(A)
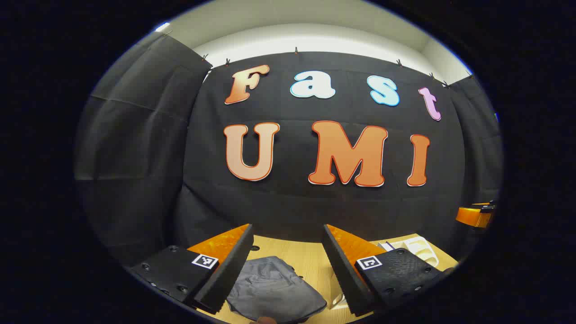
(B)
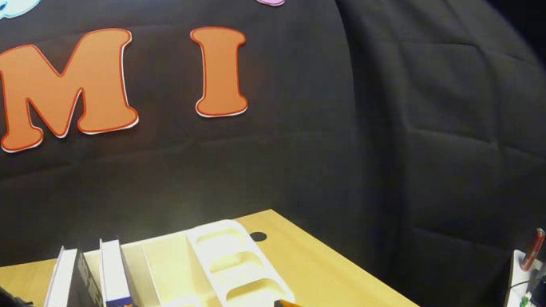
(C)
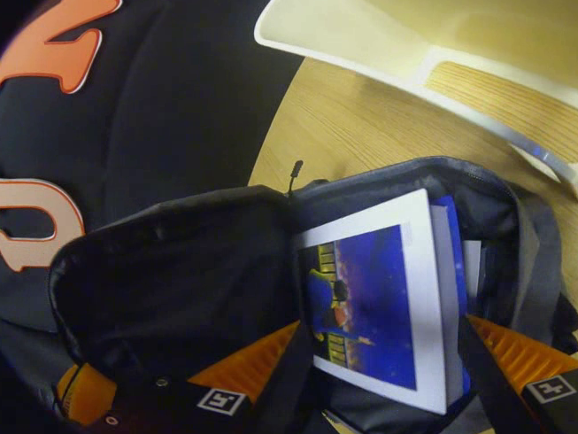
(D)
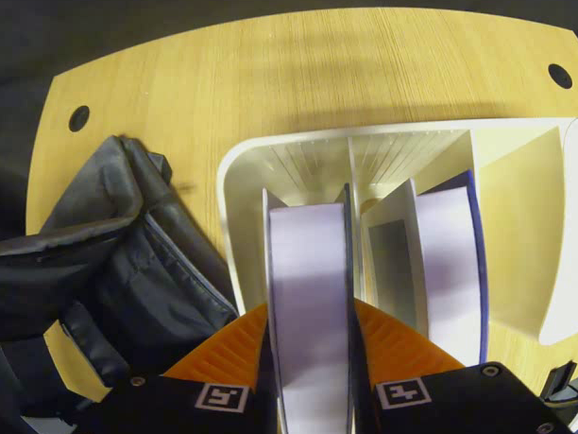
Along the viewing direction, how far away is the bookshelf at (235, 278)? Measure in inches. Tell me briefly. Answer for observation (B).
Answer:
About 13.1 inches.
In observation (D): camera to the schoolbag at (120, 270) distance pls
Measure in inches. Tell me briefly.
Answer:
The depth is 14.0 inches.
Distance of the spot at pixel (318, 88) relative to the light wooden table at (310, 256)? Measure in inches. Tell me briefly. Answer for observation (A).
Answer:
I get 37.4 inches.
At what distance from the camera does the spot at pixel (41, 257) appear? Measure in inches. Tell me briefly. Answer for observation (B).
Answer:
Approximately 17.3 inches.
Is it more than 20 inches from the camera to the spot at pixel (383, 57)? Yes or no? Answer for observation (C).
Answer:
No.
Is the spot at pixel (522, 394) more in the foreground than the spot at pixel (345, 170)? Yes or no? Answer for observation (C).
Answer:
Yes.
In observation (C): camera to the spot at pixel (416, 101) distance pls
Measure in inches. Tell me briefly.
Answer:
It's about 10.3 inches away.
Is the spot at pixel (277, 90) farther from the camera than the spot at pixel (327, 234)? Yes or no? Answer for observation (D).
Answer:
Yes.
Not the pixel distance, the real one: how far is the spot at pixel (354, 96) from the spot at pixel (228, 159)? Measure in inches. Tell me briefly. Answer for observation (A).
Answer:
It's about 29.0 inches.
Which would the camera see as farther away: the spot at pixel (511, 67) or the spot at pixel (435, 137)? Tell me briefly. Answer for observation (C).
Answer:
The spot at pixel (435, 137) is further away.
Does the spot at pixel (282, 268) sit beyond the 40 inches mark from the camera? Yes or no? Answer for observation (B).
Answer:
No.
